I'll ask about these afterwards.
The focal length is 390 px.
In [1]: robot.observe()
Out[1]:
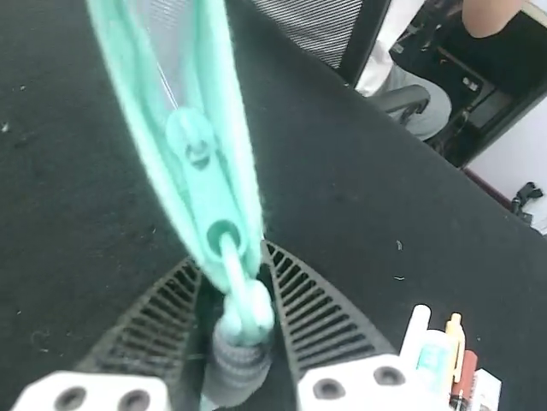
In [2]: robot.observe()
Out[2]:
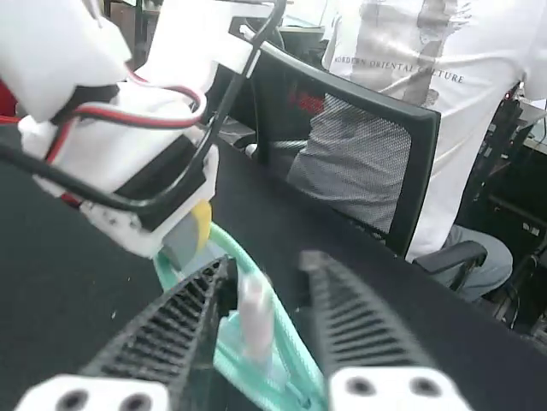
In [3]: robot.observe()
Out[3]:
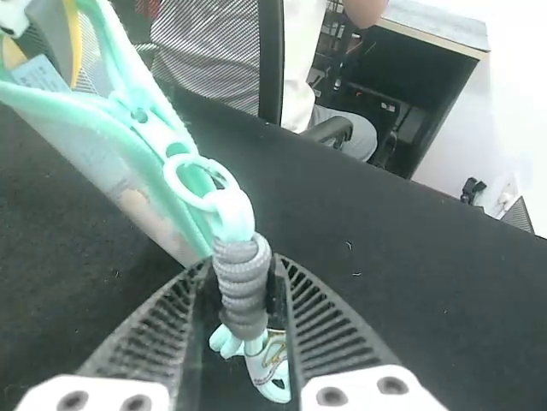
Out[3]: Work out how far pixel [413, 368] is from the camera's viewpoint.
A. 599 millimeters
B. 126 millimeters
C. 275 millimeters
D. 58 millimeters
C
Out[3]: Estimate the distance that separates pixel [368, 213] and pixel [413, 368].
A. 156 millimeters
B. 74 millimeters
A
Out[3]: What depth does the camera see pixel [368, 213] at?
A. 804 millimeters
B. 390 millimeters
B
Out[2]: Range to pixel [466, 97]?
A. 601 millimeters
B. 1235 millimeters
A
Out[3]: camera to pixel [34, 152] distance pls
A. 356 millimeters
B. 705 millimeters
A
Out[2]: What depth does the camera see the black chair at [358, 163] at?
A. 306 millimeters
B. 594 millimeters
B
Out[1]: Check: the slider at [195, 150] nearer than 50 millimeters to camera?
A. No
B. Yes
A
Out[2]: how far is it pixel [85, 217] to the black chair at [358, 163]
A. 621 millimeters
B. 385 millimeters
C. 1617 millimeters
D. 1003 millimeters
B
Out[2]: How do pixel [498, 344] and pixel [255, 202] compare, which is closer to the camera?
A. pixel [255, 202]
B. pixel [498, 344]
B
